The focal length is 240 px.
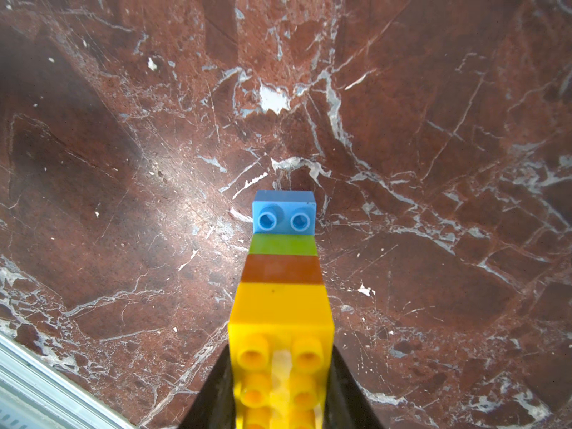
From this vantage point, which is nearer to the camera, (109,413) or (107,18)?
(107,18)

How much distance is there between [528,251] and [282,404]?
0.22 metres

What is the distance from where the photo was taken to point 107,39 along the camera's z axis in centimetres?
14.5

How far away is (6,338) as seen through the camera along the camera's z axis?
0.23 metres

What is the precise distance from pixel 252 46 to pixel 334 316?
20.3cm

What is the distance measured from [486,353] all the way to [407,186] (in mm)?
179

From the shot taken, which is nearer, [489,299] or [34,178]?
[34,178]

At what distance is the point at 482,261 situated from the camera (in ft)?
0.64

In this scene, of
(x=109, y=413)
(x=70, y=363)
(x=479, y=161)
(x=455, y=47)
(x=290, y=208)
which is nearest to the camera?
(x=290, y=208)

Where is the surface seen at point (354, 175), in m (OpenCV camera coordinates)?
(0.048, -0.025, 0.173)

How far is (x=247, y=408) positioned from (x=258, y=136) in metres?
0.14

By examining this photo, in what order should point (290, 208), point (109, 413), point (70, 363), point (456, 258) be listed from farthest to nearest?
1. point (109, 413)
2. point (70, 363)
3. point (456, 258)
4. point (290, 208)

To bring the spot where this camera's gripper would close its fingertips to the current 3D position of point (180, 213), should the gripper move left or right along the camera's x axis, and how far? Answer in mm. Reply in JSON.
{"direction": "left", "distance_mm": 79}

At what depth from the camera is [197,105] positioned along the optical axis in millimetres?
157

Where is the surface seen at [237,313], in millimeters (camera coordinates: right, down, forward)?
(-16, 30, 77)

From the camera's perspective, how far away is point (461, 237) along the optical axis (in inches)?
7.42

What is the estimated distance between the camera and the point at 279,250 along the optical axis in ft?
0.37

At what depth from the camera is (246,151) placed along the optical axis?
16.7cm

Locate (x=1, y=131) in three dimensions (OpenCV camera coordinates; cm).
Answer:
(-20.1, -5.5, 16.4)

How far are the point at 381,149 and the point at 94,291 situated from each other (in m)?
0.26

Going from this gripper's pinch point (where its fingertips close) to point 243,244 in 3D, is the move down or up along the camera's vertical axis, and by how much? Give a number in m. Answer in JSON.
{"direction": "up", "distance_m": 0.029}

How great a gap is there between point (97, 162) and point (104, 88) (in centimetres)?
4.8

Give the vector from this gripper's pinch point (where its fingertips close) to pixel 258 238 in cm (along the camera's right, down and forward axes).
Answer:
(-1.1, -4.0, 2.6)

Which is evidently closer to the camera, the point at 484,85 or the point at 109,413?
the point at 484,85

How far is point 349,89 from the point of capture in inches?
6.04

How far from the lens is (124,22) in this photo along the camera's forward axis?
141 millimetres

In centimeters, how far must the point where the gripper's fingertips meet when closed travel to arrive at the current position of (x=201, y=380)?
20.8
